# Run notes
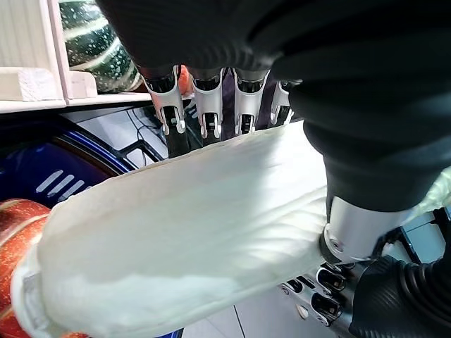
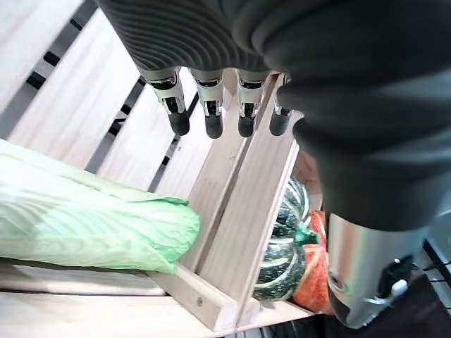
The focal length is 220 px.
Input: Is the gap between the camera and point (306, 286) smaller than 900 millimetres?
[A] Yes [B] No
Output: A
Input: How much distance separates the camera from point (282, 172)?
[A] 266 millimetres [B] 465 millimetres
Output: A
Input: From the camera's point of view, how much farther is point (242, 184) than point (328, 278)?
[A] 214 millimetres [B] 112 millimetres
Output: A
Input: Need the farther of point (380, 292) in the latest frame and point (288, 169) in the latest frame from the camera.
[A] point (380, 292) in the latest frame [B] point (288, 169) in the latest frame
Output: B
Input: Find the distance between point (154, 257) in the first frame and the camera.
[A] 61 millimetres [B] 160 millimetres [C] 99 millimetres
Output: C
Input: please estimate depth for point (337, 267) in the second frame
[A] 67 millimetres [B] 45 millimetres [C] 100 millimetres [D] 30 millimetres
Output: A
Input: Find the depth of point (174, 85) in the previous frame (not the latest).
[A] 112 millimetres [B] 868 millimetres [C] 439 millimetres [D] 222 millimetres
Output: A
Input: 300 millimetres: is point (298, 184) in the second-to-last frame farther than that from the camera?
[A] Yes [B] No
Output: B
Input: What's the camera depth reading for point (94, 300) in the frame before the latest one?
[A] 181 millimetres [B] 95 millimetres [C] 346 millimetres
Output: B
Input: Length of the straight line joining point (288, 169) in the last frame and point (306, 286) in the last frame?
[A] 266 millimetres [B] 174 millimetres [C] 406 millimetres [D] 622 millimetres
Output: A
